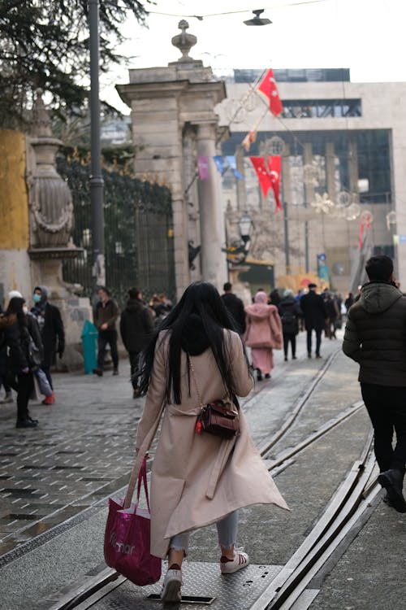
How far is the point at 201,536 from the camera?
6387mm

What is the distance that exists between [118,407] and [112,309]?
14.7ft

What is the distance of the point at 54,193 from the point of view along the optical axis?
18375 millimetres

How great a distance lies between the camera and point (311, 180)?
46.2m

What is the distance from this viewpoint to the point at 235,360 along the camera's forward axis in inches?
203

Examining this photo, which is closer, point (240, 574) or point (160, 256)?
point (240, 574)

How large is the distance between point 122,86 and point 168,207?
15.3 ft

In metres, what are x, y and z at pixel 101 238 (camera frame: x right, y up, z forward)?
(-1.68, 1.10, 17.70)

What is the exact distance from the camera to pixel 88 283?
20.3 meters

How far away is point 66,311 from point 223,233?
47.3 ft

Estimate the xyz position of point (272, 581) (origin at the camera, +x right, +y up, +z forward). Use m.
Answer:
(0.34, -1.36, 5.28)

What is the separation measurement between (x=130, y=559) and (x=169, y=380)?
854 mm

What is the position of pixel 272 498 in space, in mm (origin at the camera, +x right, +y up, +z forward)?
(325, -902, 4996)

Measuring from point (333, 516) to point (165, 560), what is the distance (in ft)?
4.47

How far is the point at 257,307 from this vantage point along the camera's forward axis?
18.8 meters

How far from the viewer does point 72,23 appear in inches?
593

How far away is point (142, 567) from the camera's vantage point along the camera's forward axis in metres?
4.96

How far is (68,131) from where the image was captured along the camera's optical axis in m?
37.4

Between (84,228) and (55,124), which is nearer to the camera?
(84,228)

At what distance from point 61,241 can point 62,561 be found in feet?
43.0

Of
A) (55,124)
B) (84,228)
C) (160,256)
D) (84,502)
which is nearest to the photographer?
(84,502)

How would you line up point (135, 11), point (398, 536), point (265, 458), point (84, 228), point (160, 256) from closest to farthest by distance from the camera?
point (398, 536)
point (265, 458)
point (135, 11)
point (84, 228)
point (160, 256)

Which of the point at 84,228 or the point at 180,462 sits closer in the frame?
the point at 180,462
